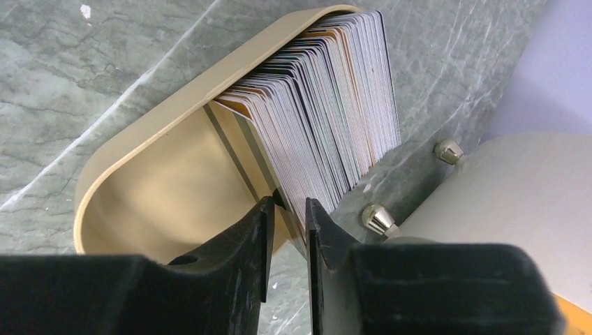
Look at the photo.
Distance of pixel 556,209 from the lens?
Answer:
20.7 cm
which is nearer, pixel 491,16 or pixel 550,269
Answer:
pixel 550,269
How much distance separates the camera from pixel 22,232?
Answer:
14.1 cm
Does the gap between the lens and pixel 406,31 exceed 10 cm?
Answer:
yep
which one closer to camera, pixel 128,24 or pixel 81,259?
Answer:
pixel 81,259
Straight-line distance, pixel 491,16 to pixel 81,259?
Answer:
41.7 cm
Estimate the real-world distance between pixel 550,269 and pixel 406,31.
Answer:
20.1 cm
